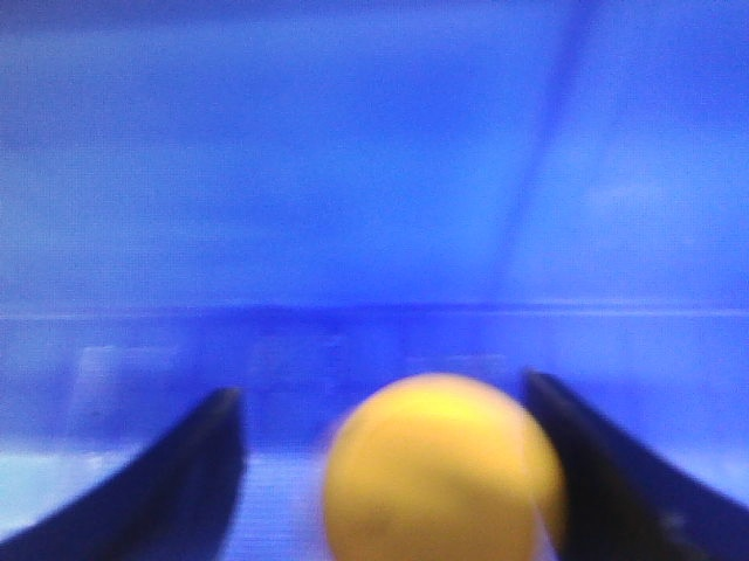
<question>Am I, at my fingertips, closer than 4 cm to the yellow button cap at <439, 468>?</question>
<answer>yes</answer>
